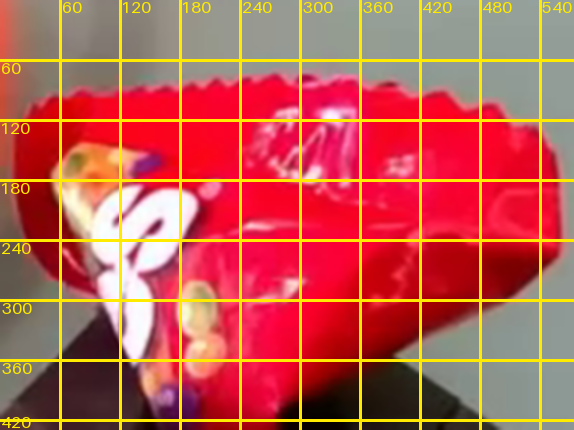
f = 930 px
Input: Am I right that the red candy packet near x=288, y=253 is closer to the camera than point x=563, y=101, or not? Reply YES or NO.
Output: YES.
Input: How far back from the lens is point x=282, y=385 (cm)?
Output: 7.3 cm.
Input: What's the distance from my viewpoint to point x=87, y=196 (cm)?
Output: 8.8 cm.
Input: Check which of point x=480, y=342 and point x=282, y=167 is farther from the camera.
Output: Point x=480, y=342.
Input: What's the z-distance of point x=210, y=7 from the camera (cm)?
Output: 30.7 cm.
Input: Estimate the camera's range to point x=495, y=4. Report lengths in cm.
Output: 31.4 cm.
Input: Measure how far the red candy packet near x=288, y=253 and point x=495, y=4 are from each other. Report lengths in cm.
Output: 25.7 cm.
